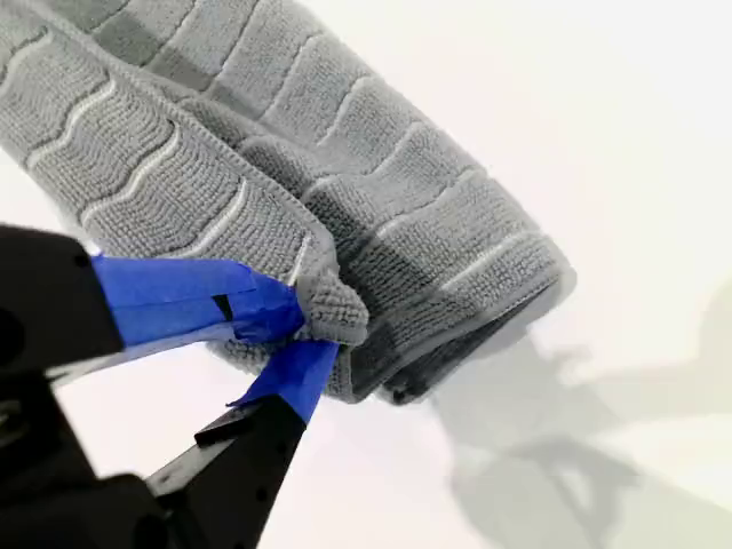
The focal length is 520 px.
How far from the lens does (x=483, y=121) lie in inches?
6.36

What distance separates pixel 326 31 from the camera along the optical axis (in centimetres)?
17.7

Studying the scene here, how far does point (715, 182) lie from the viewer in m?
0.130

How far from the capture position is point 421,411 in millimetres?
186

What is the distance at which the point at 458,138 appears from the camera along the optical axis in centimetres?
16.5

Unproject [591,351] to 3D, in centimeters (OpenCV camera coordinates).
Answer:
(6.7, 2.3, 15.6)

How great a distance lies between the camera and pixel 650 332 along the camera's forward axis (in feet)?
0.483

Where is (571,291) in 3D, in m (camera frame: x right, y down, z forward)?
(0.061, 0.005, 0.157)

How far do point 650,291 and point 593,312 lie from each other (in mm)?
16

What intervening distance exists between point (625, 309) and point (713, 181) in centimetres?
4.0

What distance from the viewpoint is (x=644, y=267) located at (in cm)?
14.3

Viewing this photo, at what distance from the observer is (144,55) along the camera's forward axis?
18.3cm

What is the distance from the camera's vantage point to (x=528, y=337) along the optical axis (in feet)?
0.544

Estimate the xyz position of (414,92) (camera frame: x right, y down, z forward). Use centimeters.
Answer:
(1.5, -6.0, 17.0)

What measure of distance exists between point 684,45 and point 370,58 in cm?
9.2
